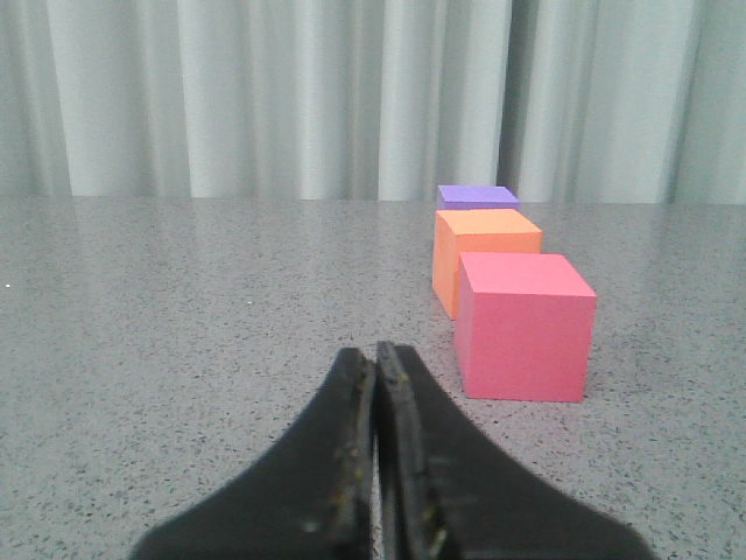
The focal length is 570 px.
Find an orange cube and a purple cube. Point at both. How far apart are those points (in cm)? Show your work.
Orange cube: at (493, 230), depth ≈ 37.9 cm
Purple cube: at (455, 197), depth ≈ 47.3 cm
Gap across the image ≈ 3.3 cm
Depth gap = 47.3 - 37.9 = 9.4 cm
Straight-line distance = sqrt(gap across the image^2 + depth gap^2) = sqrt(3.3^2 + 9.4^2) = 10.0 cm
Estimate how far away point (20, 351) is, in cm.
34.1
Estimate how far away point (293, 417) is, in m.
0.285
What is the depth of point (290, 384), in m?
0.313
